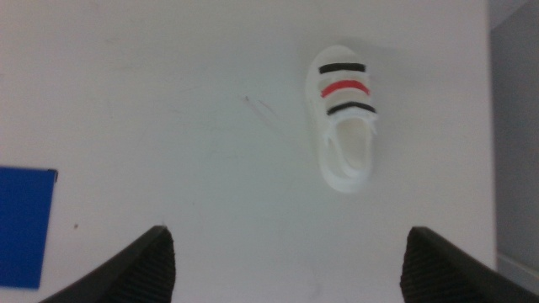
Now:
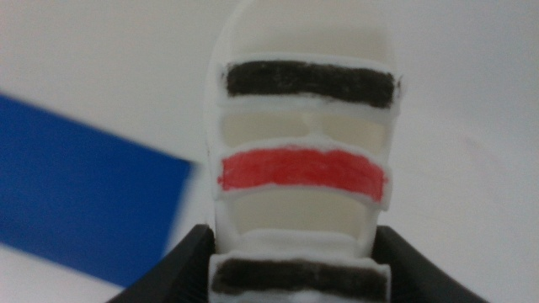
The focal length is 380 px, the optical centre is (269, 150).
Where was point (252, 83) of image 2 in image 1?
moved
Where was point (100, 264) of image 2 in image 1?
out of view
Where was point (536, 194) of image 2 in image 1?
[302, 131]
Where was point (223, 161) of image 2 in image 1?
moved
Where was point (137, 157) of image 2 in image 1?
[13, 190]
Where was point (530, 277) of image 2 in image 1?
[323, 190]
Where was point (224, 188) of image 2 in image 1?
moved
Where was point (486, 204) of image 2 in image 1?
[270, 148]
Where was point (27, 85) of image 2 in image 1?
out of view
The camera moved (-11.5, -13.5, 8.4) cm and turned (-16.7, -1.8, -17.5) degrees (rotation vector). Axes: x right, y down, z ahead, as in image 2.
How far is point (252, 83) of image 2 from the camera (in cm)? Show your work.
In image 1: it moved, so can't triangulate
Depth by eye ≈ 8.6 cm
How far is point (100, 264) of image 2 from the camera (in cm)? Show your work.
In image 1: out of view, so can't triangulate
Depth by eye ≈ 25.3 cm
